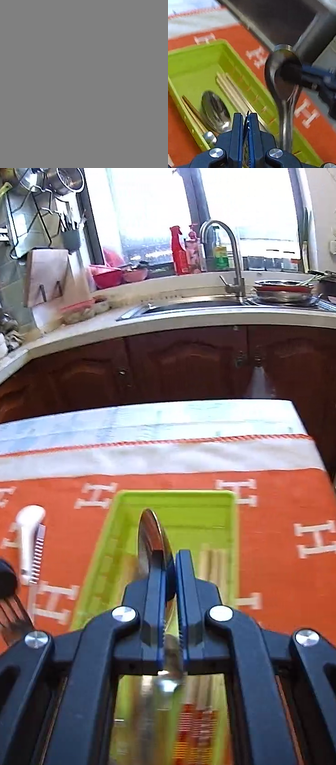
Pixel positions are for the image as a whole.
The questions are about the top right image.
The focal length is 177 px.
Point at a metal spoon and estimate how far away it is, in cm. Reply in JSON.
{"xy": [215, 109], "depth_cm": 22.7}
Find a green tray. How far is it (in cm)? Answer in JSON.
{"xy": [185, 63], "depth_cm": 26.4}
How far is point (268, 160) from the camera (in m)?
0.075
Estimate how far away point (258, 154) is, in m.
0.078
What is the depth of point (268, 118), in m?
0.256
